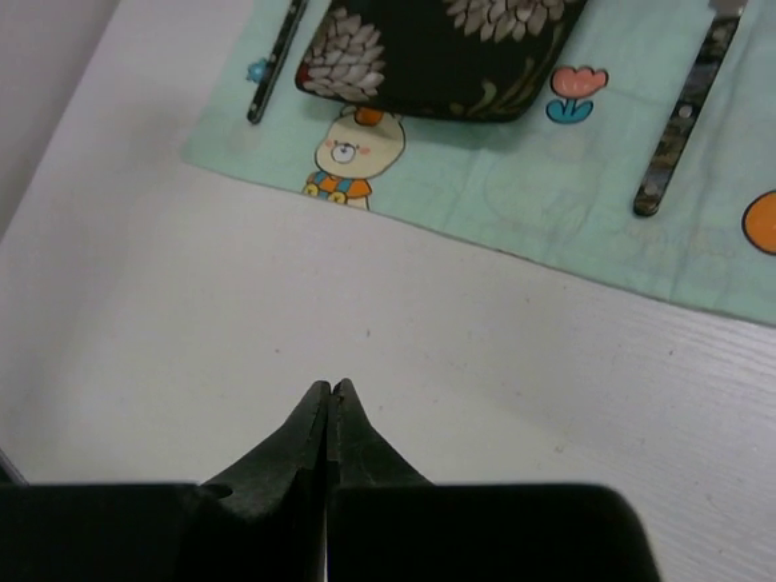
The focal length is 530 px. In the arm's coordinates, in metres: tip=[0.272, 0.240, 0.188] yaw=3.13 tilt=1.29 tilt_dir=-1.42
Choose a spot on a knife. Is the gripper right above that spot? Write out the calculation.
Knife: pixel (662, 166)
Where the gripper would land: (495, 456)
Gap right in the image ≈ 0.107 m
Gap up in the image ≈ 0.137 m
Image right, in the arm's axes = (cos(yaw), sin(yaw)) = (cos(3.13), sin(3.13)) = (-1.000, 0.012)
Image up, in the arm's axes = (-sin(yaw), cos(yaw)) = (-0.012, -1.000)
Move = gap right × image right + gap up × image up = 0.107 × (-1.000, 0.012) + 0.137 × (-0.012, -1.000) = (-0.109, -0.136) m
Target = tip + move = (0.272, 0.240) + (-0.109, -0.136) = (0.163, 0.104) m
Length of the move = √((-0.109)² + (-0.136)²) = 0.174 m
Lined up (within 0.02 m)? 0.174 ≥ 0.02, so no
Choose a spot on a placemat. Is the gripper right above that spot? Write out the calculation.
Placemat: pixel (538, 187)
Where the gripper would land: (495, 456)
Gap right in the image ≈ 0.045 m
Gap up in the image ≈ 0.150 m
Image right, in the arm's axes = (cos(yaw), sin(yaw)) = (cos(3.13), sin(3.13)) = (-1.000, 0.012)
Image up, in the arm's axes = (-sin(yaw), cos(yaw)) = (-0.012, -1.000)
Move = gap right × image right + gap up × image up = 0.045 × (-1.000, 0.012) + 0.150 × (-0.012, -1.000) = (-0.047, -0.149) m
Target = tip + move = (0.272, 0.240) + (-0.047, -0.149) = (0.225, 0.091) m
Length of the move = √((-0.047)² + (-0.149)²) = 0.156 m
Lined up (within 0.02 m)? 0.156 ≥ 0.02, so no
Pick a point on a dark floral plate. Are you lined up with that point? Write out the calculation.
Dark floral plate: pixel (434, 59)
Where the gripper would land: (495, 456)
Gap right in the image ≈ -0.005 m
Gap up in the image ≈ 0.263 m
Image right, in the arm's axes = (cos(yaw), sin(yaw)) = (cos(3.13), sin(3.13)) = (-1.000, 0.012)
Image up, in the arm's axes = (-sin(yaw), cos(yaw)) = (-0.012, -1.000)
Move = gap right × image right + gap up × image up = -0.005 × (-1.000, 0.012) + 0.263 × (-0.012, -1.000) = (0.002, -0.263) m
Target = tip + move = (0.272, 0.240) + (0.002, -0.263) = (0.274, -0.023) m
Length of the move = √(0.002² + (-0.263)²) = 0.263 m
Lined up (within 0.02 m)? 0.263 ≥ 0.02, so no
